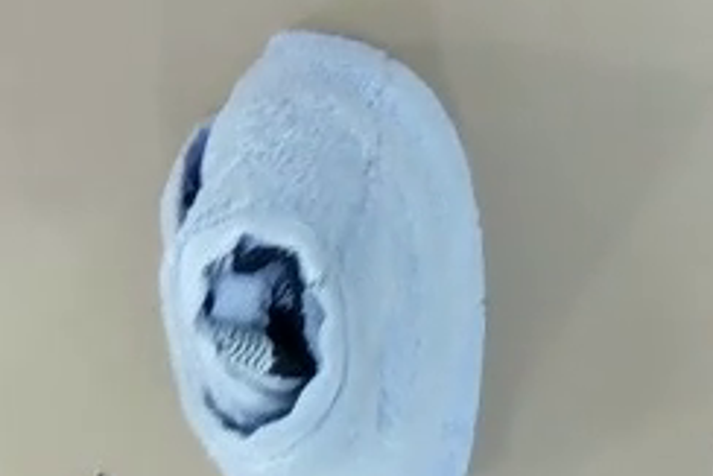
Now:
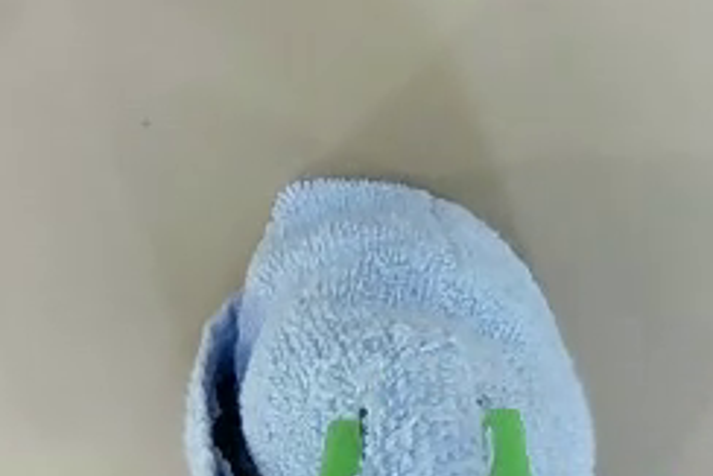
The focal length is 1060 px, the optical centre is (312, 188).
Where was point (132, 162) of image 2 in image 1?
out of view
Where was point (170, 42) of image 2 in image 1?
out of view
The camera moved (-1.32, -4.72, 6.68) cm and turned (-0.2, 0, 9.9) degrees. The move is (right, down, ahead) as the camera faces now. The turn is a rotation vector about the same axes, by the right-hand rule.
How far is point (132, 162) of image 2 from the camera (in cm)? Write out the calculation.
Same point in image 1: out of view, so can't triangulate
Depth ≈ 26.5 cm
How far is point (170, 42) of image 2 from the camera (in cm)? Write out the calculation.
Same point in image 1: out of view, so can't triangulate
Depth ≈ 25.2 cm
